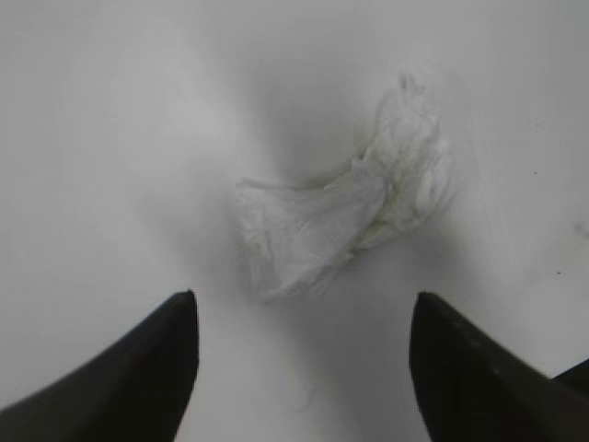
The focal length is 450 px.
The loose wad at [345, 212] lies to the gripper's right.
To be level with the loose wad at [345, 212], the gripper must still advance 8.8 cm.
